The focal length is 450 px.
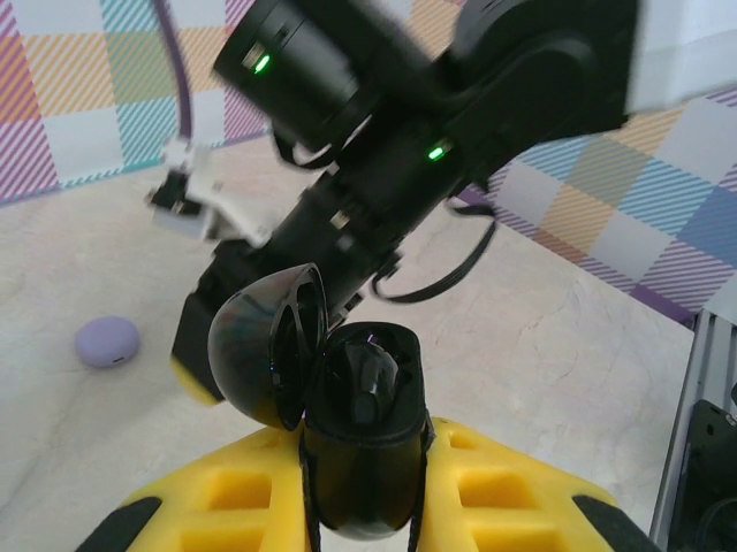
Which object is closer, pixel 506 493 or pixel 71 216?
pixel 506 493

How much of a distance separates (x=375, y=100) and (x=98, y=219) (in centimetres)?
45.6

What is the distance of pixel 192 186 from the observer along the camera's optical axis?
0.794 feet

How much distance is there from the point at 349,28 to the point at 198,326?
0.154m

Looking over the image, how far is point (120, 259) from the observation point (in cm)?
48.8

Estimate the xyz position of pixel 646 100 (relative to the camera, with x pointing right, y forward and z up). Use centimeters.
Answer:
(11.5, 18.1, 7.2)

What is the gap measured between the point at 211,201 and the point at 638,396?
1.634 feet

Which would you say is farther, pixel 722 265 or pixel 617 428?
pixel 722 265

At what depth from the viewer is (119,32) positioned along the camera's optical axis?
54.0cm

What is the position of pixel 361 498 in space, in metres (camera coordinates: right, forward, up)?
(0.000, 0.068, -0.033)

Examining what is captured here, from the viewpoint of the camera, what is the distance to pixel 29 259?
1.511 feet

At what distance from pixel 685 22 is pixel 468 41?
3.06 inches

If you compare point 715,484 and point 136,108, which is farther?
point 136,108

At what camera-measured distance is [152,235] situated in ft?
1.731

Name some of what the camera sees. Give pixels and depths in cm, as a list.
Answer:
- black charging case (363, 420): 6.8 cm

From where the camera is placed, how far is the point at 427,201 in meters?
0.224

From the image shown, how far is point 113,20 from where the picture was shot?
0.529 meters

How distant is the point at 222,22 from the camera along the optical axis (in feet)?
2.104
